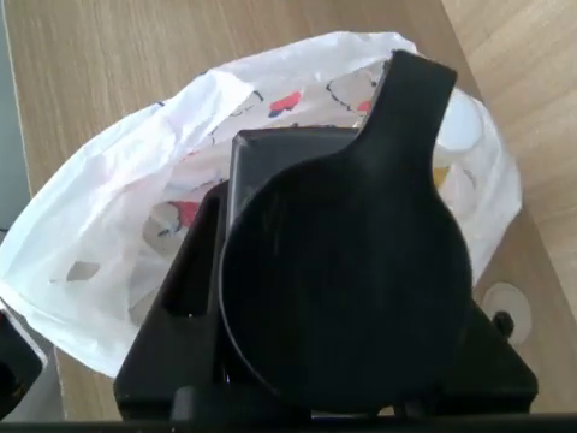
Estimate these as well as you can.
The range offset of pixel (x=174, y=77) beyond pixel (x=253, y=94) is 10 cm.
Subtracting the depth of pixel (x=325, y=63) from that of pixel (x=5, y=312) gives 43 cm.
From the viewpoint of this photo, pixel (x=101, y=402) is 27 cm away.
